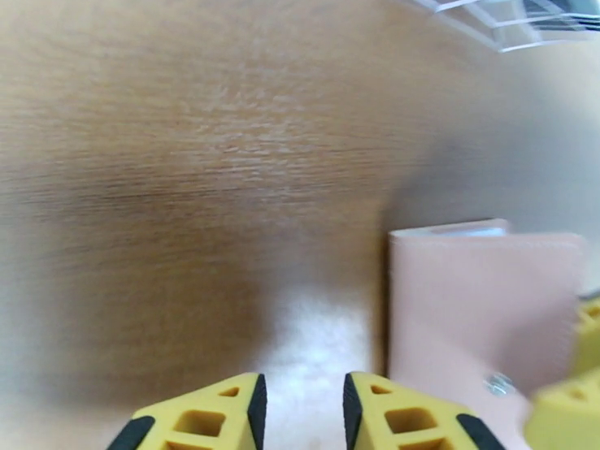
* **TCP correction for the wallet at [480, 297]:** 0.051 m right, 0.017 m up
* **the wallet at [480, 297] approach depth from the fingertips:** 0.014 m
